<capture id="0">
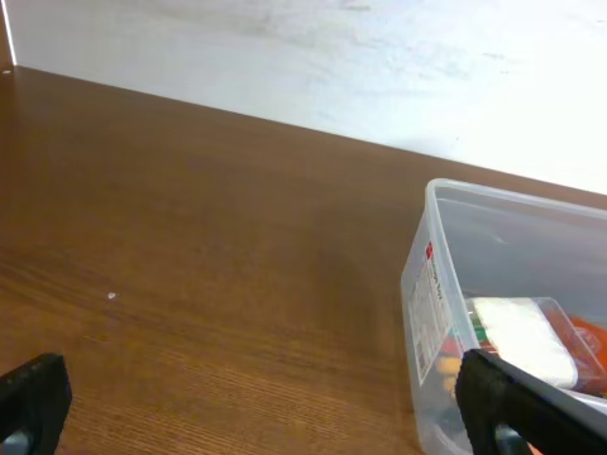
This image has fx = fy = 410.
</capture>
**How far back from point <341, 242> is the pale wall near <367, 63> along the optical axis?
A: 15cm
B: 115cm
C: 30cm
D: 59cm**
A

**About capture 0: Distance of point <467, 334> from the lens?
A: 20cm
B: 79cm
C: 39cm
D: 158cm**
A

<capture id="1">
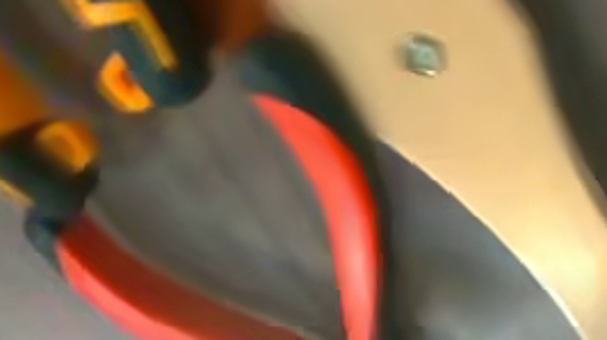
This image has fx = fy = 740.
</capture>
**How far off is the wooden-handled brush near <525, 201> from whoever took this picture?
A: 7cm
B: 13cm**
B

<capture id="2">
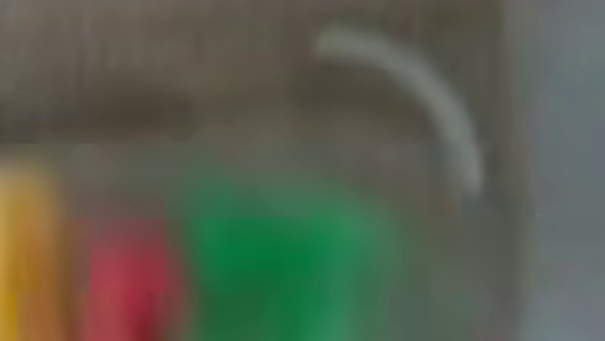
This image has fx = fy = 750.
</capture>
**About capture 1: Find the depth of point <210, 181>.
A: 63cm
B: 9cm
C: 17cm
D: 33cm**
C

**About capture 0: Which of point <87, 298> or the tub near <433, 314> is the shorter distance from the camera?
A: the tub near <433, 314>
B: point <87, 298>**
A

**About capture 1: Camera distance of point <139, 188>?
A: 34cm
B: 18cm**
B

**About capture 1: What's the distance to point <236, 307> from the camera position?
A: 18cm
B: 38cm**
A

